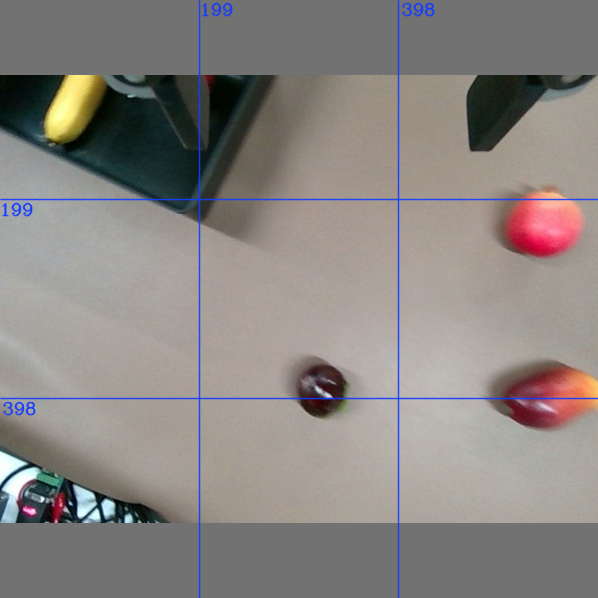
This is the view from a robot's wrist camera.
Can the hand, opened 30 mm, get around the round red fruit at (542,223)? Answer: No.
